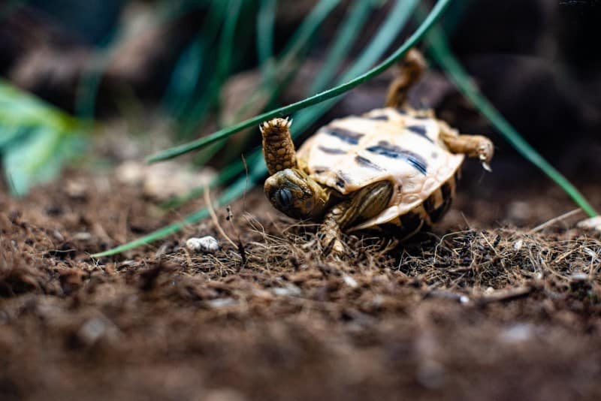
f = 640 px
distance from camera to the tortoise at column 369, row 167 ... 0.153 m
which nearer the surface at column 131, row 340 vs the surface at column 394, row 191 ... the surface at column 131, row 340
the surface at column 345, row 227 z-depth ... 0.153 m
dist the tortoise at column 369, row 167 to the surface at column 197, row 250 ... 0.046 m
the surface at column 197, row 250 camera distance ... 0.154 m
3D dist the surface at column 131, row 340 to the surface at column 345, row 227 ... 0.061 m
